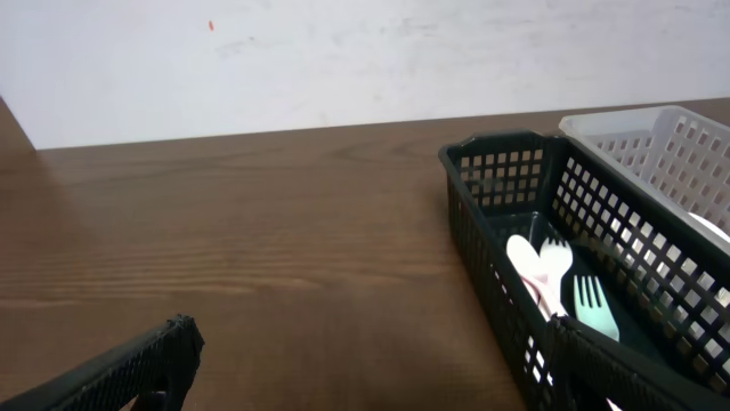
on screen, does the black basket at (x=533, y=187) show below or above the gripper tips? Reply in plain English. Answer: In the image, the black basket at (x=533, y=187) is above the gripper tips.
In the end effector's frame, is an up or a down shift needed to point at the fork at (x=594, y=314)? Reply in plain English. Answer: For pointing at the fork at (x=594, y=314), the required vertical shift in gripper coordinates is down.
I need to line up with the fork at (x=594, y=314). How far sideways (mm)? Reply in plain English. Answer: The lateral offset of the fork at (x=594, y=314) from the gripper fingertips is 170 mm right.
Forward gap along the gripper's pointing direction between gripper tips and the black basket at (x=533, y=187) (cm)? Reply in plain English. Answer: The remaining forward travel before the fingers are even with the black basket at (x=533, y=187) is 27.2 cm.
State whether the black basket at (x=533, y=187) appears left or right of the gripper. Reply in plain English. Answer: To line up with the black basket at (x=533, y=187), the gripper must shift right.
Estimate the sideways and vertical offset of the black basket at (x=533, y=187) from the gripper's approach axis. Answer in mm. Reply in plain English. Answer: The alignment correction needed for the black basket at (x=533, y=187) in the gripper's frame is 167 mm right and 76 mm down.
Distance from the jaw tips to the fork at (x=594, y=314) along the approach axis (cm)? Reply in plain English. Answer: The remaining forward travel before the fingers are even with the fork at (x=594, y=314) is 14.0 cm.
